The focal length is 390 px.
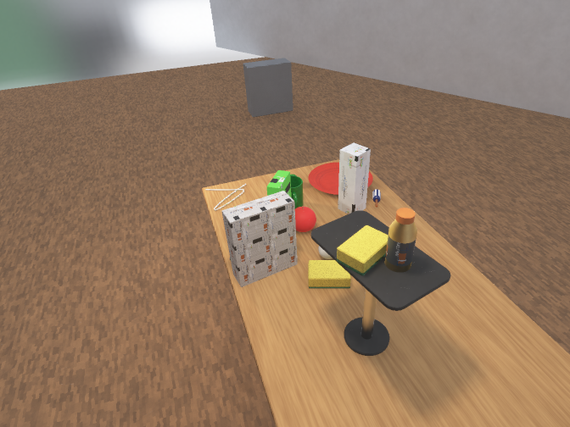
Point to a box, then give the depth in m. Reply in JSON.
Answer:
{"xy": [261, 237], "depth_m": 0.969}

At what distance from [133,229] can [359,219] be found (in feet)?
5.985

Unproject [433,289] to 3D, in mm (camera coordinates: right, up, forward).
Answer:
(250, -128, 643)

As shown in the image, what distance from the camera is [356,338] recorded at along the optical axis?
0.865m

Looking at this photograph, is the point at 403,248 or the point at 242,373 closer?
the point at 403,248

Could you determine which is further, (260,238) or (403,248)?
(260,238)

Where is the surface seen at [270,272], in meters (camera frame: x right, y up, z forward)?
(-0.039, -0.159, 1.047)

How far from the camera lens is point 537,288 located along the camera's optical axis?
1.754 meters

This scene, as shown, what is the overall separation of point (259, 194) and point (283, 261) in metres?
0.405

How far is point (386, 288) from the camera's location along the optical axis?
650 millimetres

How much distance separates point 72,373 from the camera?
5.086 ft

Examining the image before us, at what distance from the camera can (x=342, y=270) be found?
3.281 feet

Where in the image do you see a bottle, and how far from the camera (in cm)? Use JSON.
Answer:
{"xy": [401, 241], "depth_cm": 63.9}

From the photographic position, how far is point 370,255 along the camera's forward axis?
67.0cm

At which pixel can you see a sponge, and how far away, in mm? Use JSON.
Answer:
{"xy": [327, 275], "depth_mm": 988}

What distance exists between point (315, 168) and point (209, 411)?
965 mm

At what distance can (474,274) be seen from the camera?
1011mm

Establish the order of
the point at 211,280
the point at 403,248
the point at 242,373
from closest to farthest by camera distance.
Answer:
the point at 403,248 < the point at 242,373 < the point at 211,280

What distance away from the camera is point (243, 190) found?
1411mm

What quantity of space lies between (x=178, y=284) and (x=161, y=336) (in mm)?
306
